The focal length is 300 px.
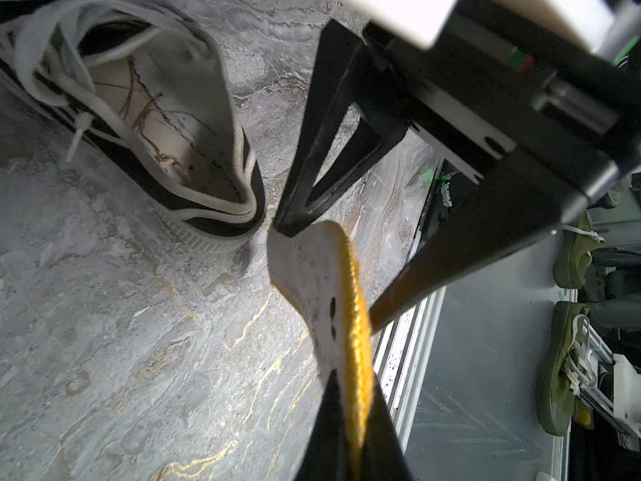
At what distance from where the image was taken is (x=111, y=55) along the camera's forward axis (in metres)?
0.164

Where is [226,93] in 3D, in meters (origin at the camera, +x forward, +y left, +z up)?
(0.220, 0.065, 0.099)

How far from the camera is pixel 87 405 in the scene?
9.35 inches

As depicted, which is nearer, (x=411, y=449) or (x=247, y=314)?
(x=247, y=314)

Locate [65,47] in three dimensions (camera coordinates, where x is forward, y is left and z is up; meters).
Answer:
(0.160, 0.125, 0.090)

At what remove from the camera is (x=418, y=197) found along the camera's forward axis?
42.8cm

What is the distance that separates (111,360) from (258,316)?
108 mm

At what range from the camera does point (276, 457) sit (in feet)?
0.988

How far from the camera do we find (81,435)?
0.772ft

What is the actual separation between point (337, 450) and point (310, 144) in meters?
0.097

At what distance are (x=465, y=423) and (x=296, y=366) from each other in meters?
0.298

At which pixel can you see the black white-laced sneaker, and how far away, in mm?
(194,149), 278 mm

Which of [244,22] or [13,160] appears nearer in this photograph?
[13,160]

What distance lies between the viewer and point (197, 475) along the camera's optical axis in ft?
0.881

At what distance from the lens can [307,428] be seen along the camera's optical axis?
318 millimetres

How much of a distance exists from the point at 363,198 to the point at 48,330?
294mm

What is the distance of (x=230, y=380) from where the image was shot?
285mm

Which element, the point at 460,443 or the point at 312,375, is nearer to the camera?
the point at 312,375
